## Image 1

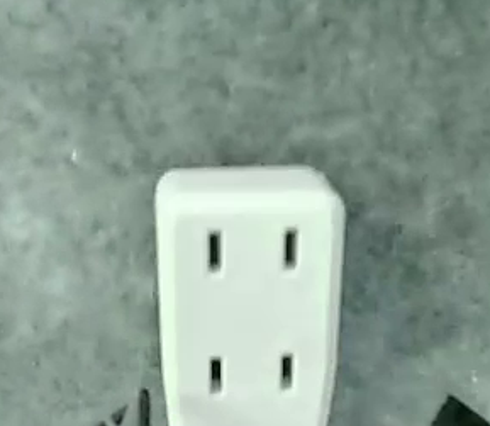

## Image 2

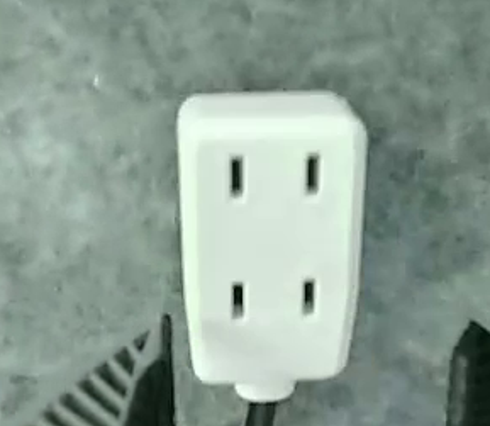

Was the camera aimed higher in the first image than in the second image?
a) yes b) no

a

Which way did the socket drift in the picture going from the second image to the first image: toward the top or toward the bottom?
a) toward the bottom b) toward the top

a

